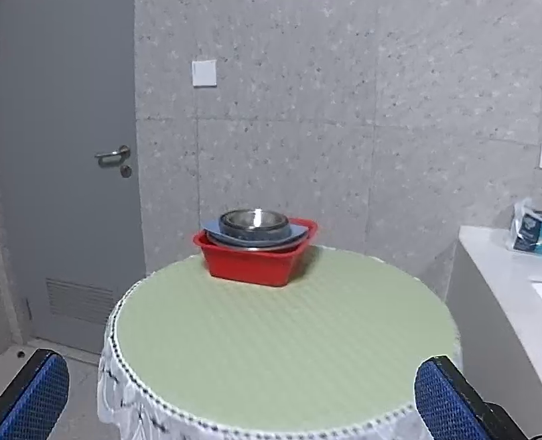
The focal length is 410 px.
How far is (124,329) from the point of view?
608 mm

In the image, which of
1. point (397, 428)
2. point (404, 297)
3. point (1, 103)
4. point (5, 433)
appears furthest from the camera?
point (1, 103)

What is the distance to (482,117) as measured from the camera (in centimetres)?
116.3

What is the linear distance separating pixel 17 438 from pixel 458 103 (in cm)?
133.5

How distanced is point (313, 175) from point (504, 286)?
679mm

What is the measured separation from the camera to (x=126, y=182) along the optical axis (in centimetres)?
152.4

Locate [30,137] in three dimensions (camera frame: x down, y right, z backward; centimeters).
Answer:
(-36.8, -103.4, -156.9)

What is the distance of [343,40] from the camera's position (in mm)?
1186

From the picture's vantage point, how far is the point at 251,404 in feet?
1.539

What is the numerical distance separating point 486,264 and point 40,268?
6.090 ft

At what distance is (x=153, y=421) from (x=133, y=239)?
4.061ft

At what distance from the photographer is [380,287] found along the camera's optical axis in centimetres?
76.6

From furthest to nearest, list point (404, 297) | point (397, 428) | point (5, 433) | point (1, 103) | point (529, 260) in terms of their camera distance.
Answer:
point (1, 103) → point (529, 260) → point (404, 297) → point (397, 428) → point (5, 433)

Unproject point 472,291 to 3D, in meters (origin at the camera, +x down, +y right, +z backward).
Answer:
(0.199, 0.579, -1.084)

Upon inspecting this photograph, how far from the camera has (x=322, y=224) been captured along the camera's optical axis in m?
1.377

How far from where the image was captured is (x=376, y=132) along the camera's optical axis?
1251 millimetres

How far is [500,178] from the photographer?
1204 mm

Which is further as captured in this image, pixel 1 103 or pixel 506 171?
pixel 1 103

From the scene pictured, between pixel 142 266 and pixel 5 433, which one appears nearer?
pixel 5 433

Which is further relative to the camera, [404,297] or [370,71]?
[370,71]

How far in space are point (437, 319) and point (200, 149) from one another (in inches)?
38.59

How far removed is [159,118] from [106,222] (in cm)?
51.3

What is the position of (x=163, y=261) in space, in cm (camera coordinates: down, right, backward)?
(15.7, -40.9, -154.6)
